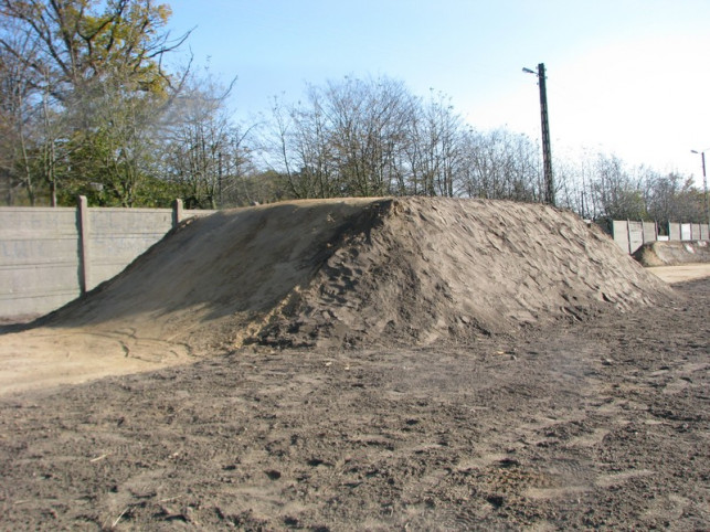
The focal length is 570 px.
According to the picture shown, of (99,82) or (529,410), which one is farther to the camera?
(99,82)

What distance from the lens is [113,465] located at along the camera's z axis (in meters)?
3.84

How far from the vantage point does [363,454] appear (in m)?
3.96

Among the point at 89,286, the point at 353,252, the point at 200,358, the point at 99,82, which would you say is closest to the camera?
the point at 200,358

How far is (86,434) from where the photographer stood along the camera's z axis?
4492 mm

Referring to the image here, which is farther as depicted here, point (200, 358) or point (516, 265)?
point (516, 265)

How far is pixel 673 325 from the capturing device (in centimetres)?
952

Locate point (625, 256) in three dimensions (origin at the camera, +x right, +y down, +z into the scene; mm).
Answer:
(6647, -231, 13977)

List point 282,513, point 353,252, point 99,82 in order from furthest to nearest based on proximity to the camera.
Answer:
point 99,82 > point 353,252 > point 282,513

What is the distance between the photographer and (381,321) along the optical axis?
8.38 metres

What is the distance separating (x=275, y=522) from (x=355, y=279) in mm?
6057

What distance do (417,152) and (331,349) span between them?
1734 cm

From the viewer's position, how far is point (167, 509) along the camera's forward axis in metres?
3.17

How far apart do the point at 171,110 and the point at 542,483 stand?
22.1m

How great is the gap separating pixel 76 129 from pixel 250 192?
8.50 m

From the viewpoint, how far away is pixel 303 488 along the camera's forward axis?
343 cm

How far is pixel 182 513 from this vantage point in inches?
123

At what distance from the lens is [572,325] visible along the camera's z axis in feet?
31.4

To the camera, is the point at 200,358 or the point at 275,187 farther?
the point at 275,187

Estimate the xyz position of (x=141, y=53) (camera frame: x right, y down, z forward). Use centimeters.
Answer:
(-976, -974, 2606)

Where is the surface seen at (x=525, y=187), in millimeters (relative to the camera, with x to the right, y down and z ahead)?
(8272, -3840, 27672)

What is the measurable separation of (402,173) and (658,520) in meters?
21.2

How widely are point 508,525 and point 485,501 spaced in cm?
29
